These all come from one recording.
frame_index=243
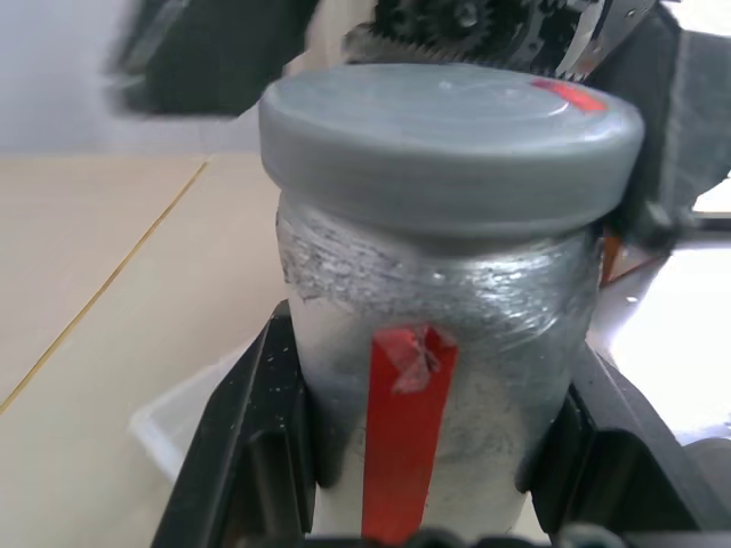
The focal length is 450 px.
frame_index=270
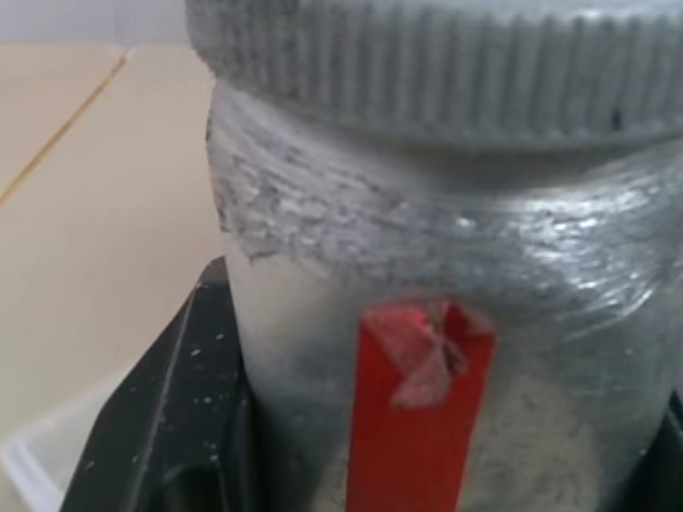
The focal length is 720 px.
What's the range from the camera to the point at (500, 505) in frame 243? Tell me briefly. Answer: Roughly 69 mm from the viewpoint.
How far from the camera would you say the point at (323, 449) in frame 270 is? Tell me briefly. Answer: 64 mm or so.
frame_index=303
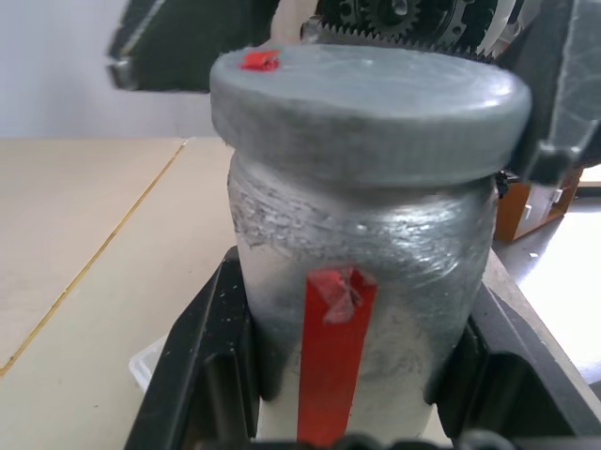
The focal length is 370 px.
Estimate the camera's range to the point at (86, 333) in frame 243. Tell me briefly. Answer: Approximately 312 mm.
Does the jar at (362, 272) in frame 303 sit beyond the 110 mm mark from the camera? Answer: No
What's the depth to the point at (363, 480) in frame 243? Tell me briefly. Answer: It's 66 mm away.
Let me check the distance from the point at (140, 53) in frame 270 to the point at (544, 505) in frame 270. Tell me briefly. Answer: Close to 609 mm.
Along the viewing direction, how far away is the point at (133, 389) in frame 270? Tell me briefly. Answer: The camera is 68 mm from the point at (133, 389) in frame 270.
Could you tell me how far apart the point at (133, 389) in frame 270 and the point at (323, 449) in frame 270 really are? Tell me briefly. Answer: 19 mm
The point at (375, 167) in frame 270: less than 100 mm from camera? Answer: Yes
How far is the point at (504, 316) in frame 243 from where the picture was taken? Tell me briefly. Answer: That's 54 mm.
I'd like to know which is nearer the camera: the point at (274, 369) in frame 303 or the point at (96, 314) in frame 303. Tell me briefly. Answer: The point at (274, 369) in frame 303 is closest.
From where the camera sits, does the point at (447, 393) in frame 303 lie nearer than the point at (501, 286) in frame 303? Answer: Yes
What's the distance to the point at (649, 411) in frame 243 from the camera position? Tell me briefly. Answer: I'd say 62 mm.
